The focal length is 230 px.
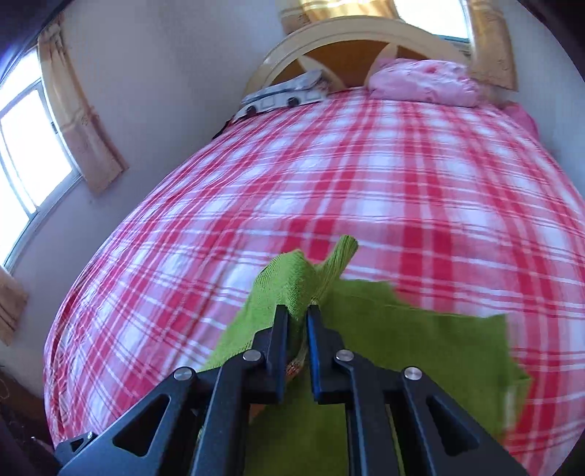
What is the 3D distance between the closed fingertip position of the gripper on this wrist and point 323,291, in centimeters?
2.8

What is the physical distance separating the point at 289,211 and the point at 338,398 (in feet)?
1.111

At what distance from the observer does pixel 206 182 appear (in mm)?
604

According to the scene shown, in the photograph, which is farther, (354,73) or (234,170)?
(354,73)

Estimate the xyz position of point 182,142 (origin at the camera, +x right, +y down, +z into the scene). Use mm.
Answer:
(-916, -912, 1544)

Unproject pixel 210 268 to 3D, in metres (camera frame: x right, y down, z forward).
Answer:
(-0.130, 0.025, 0.336)

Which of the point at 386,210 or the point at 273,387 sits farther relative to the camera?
the point at 386,210

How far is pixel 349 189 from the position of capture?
1.226 ft

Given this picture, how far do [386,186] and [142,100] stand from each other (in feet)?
5.940

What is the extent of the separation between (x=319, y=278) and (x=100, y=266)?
712mm

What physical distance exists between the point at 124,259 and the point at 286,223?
0.459 metres

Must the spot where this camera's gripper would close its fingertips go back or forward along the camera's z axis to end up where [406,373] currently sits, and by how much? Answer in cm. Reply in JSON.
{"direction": "back", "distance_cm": 6.6}

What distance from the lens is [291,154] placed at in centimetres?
55.2

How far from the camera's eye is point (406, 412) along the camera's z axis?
0.163 feet

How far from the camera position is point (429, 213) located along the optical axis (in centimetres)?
28.3

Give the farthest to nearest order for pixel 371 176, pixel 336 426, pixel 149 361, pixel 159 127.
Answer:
1. pixel 159 127
2. pixel 371 176
3. pixel 149 361
4. pixel 336 426

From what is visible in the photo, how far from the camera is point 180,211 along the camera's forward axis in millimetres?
518

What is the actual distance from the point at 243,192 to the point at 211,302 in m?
0.276

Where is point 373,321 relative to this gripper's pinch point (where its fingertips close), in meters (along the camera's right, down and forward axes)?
(0.078, 0.031, 0.078)

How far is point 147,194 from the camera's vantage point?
52.98 inches

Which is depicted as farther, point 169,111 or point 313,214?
point 169,111

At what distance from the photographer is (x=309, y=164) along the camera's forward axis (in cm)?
48.2

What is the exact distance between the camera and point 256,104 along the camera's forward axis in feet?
3.649

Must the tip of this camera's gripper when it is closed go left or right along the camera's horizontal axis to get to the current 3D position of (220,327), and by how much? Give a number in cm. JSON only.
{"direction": "left", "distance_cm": 9.0}

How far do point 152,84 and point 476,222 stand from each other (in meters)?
2.066

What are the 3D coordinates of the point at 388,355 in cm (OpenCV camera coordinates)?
(8.8, 9.4, 18.0)

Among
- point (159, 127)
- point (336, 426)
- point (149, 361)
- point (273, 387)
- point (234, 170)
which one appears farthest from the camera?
point (159, 127)
